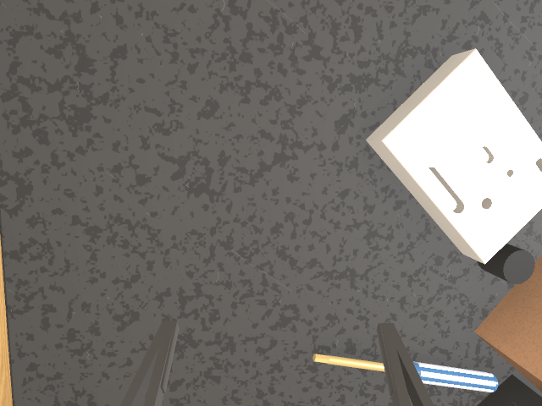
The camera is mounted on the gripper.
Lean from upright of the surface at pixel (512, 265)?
90 deg

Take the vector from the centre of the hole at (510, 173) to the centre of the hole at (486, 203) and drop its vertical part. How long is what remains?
0.023 m

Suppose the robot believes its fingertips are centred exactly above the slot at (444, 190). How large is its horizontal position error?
0.122 m

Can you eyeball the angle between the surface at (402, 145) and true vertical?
90 deg

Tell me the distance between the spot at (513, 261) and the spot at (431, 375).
0.093 m

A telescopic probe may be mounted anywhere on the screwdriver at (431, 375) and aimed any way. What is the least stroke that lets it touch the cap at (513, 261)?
0.071 m

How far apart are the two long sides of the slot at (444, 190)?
0.008 m

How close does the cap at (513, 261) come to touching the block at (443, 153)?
0.006 m

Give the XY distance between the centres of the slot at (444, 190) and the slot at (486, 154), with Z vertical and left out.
0.033 m

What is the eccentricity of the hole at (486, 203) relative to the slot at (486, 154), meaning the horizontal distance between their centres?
0.030 m

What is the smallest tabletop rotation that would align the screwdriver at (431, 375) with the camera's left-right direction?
14 deg

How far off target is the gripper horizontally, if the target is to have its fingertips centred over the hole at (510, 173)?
0.166 m

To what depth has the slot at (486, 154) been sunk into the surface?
0.004 m

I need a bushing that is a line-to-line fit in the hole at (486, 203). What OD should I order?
0.007 m

